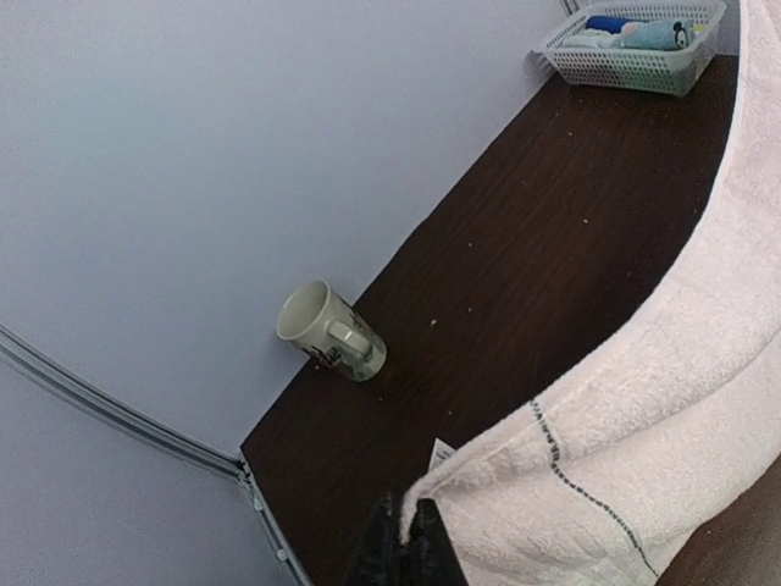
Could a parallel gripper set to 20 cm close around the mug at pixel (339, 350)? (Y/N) Y
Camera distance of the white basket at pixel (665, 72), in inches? 19.4 in
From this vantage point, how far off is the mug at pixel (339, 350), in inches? 20.1 in
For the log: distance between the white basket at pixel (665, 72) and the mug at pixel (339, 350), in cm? 66.1 cm
